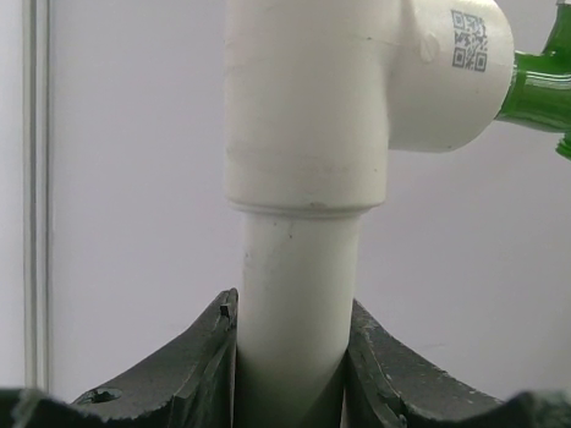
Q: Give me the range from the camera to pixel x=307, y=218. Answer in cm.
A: 9.5 centimetres
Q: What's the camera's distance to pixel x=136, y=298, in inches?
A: 28.3 inches
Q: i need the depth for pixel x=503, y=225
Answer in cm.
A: 64.4 centimetres
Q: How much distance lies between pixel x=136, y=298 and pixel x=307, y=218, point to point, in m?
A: 0.674 metres
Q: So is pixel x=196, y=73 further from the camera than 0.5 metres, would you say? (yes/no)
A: yes
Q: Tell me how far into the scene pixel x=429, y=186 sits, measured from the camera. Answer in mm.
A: 641 millimetres
